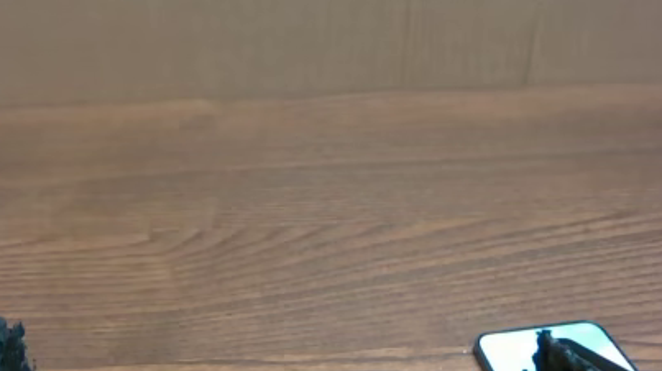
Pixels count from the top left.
How far laterally do the gripper fingers have to travel to be aligned with the phone near (505,348)? Round it. Spell it out. Right by twelve centimetres
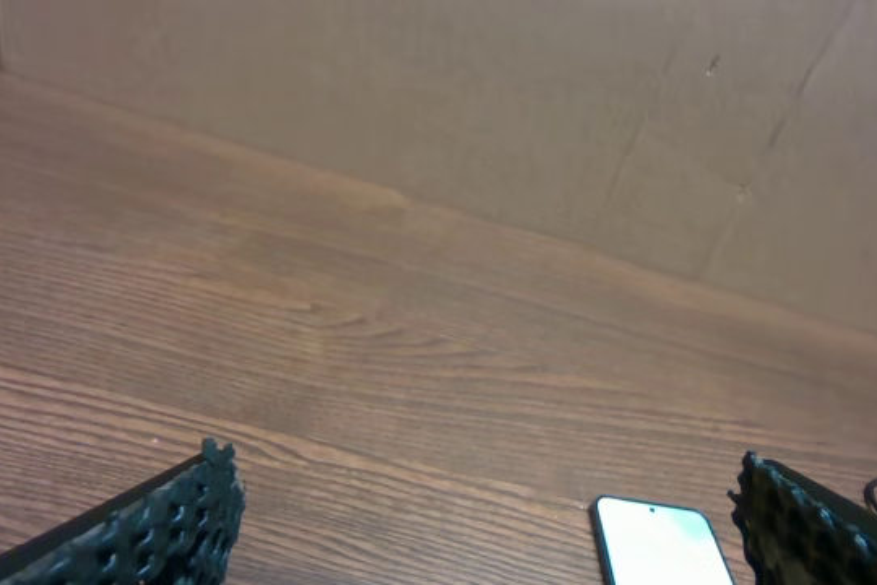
How far laterally do the gripper fingers have to travel to be aligned with the phone near (656,537)? Round it. Spell it out. Right by nine centimetres
